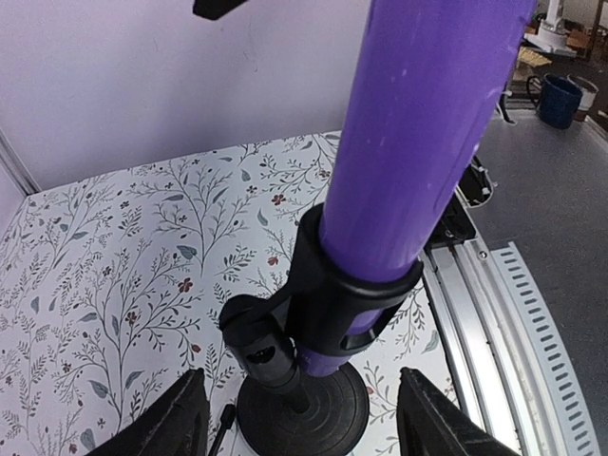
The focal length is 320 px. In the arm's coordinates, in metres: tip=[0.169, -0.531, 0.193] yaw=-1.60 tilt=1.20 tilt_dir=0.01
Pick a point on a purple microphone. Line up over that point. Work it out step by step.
Purple microphone: at (418, 142)
Spot straight below the gripper: (324, 437)
Gap right in the picture ≈ 0.031 m
Gap up in the picture ≈ 0.029 m
Picture right, in the arm's axes = (cos(yaw), sin(yaw)) = (cos(-1.60), sin(-1.60)) = (-0.029, -1.000)
Picture up, in the arm's axes = (-sin(yaw), cos(yaw)) = (1.000, -0.029)
Move = gap right × picture right + gap up × picture up = 0.031 × (-0.029, -1.000) + 0.029 × (1.000, -0.029) = (0.028, -0.032) m
New position = tip + move = (0.169, -0.531) + (0.028, -0.032) = (0.197, -0.563) m
Length of the move = √(0.028² + (-0.032)²) = 0.043 m
Lined up before the move (within 0.02 m)? 0.043 ≥ 0.02, so no
